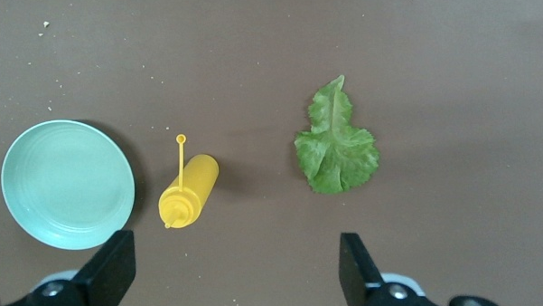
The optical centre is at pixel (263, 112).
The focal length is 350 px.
From the gripper camera's point of view, where exactly is the yellow squeeze bottle? Please answer with x, y, z in centimetres using the axes x right, y down, z forward.
Answer:
[-8.7, 9.5, 37.3]
Tell me the coordinates of the leaf in the camera's frame of reference, where the axes are x right, y down, z forward, in centimetres.
Answer:
[10.8, 6.2, 50.6]
